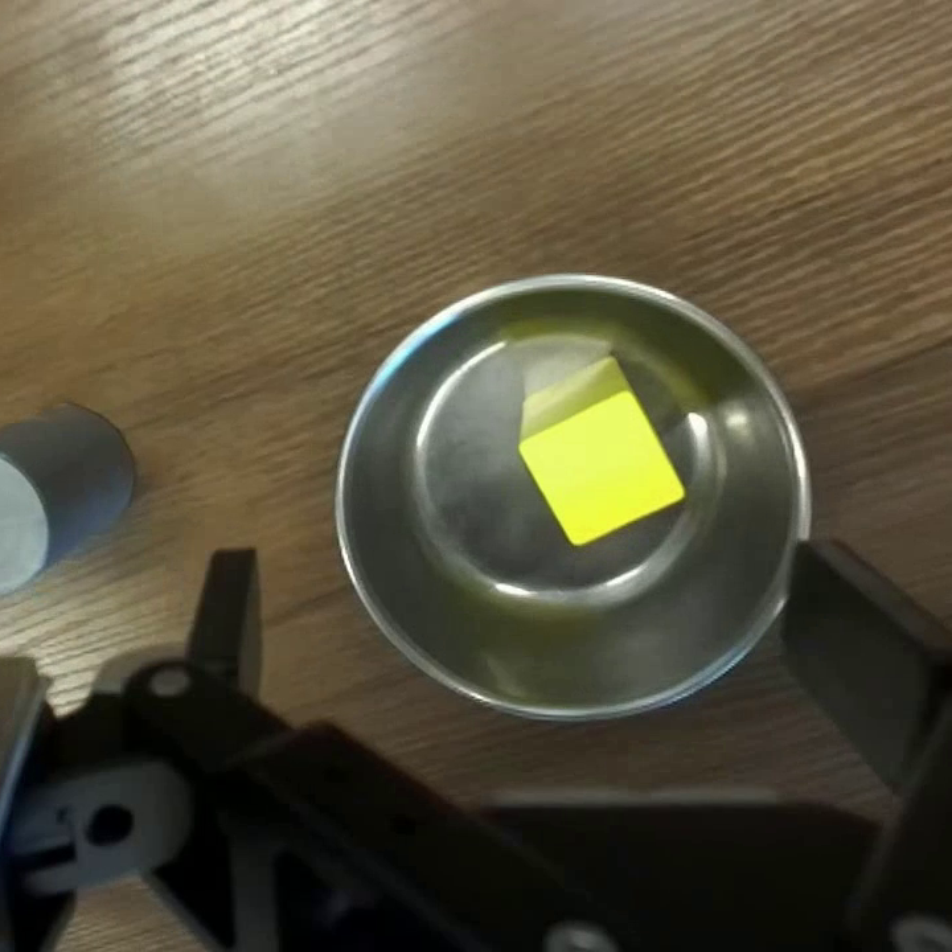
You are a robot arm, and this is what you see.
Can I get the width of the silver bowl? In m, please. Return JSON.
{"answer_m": 0.12}

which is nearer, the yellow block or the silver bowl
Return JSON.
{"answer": "yellow block"}

